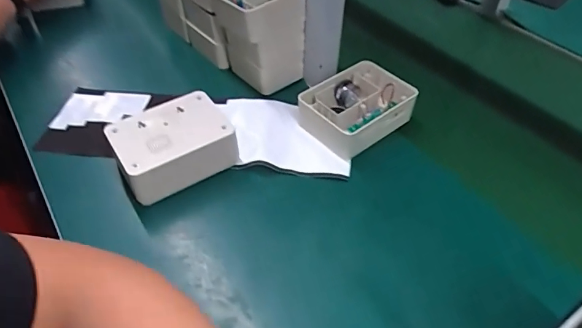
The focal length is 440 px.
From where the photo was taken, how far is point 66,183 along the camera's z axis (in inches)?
24.30

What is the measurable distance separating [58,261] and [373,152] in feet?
1.325

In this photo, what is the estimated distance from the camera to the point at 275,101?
0.650 m

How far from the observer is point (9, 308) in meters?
0.288

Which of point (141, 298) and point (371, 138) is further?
point (371, 138)

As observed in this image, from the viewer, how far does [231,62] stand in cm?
74.0

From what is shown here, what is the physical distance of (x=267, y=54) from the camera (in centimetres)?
65.2

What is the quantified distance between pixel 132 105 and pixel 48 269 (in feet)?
1.382

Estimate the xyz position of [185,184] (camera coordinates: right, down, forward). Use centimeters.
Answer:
(-13.3, 2.6, 54.8)

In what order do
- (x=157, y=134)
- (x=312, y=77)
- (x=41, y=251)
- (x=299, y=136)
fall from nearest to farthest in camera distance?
1. (x=41, y=251)
2. (x=157, y=134)
3. (x=299, y=136)
4. (x=312, y=77)

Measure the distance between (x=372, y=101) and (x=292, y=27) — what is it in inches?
6.14

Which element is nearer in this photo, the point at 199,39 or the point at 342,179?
the point at 342,179

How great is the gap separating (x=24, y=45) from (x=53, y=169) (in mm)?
319

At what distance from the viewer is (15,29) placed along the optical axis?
0.790m

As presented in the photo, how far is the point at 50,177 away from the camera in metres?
0.617

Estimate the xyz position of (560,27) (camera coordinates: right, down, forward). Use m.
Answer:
(0.516, -0.262, 0.841)

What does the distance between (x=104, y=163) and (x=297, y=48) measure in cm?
31.8

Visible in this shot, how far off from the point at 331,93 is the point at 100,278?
0.413 metres

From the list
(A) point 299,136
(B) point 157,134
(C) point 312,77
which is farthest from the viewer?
(C) point 312,77

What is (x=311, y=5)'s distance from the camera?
618mm

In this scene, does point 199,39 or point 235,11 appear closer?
point 235,11

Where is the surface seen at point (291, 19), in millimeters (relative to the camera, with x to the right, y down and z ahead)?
(1, -202, 614)

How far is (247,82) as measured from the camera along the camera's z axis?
72.6cm
